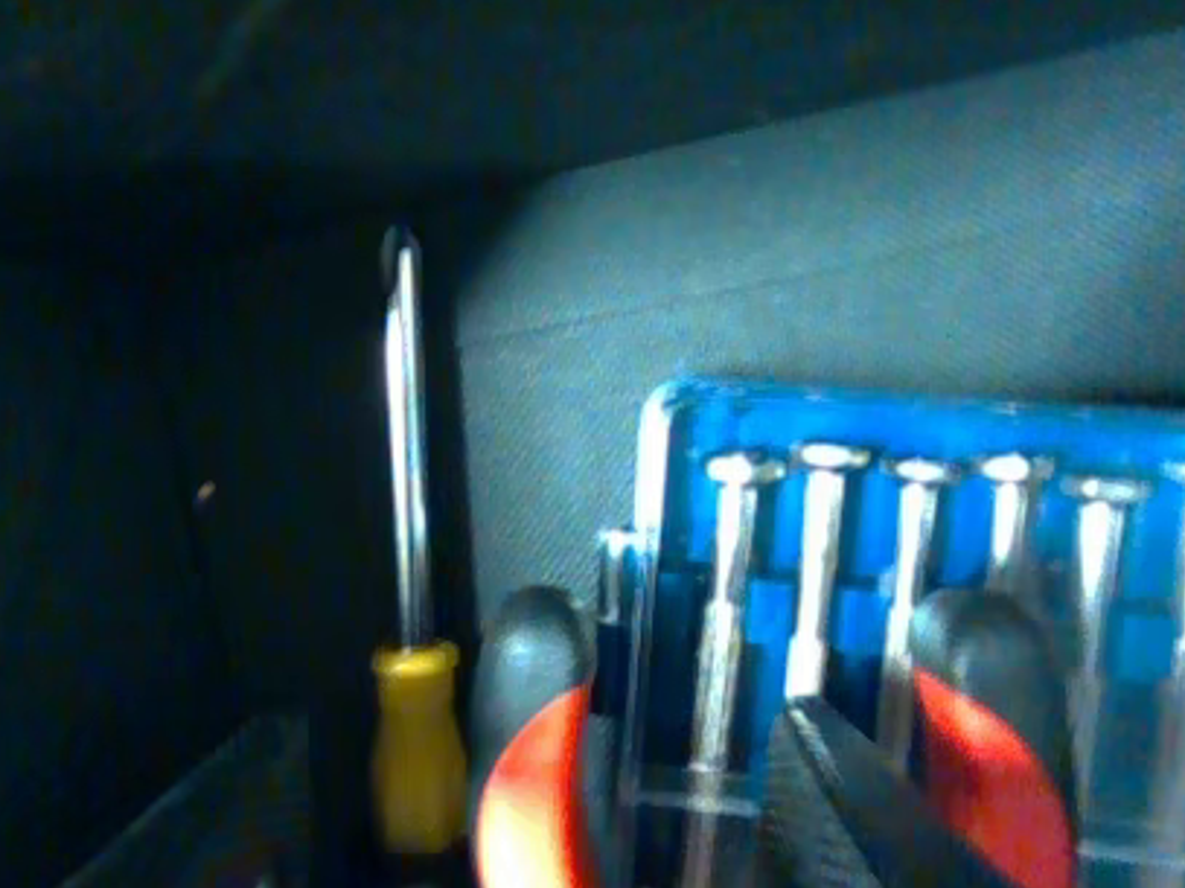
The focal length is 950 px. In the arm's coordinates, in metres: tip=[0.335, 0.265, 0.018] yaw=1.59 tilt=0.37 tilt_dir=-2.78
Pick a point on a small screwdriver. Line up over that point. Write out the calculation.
Small screwdriver: pixel (420, 770)
Where the gripper would land: (484, 788)
Error right in the picture: about -0.010 m
Error up in the picture: about -0.007 m
Picture right, in the arm's axes = (cos(yaw), sin(yaw)) = (cos(1.59), sin(1.59)) = (-0.019, 1.000)
Picture up, in the arm's axes = (-sin(yaw), cos(yaw)) = (-1.000, -0.019)
Move = error right * picture right + error up * picture up = -0.010 * (-0.019, 1.000) + (-0.007) * (-1.000, -0.019) = (0.007, -0.010) m
Goal = tip + move = (0.335, 0.265) + (0.007, -0.010) = (0.342, 0.255) m
Distance to move = sqrt(0.007^2 + (-0.010)^2) = 0.012 m
Lined up already (within 0.02 m)? 0.012 < 0.02, so yes
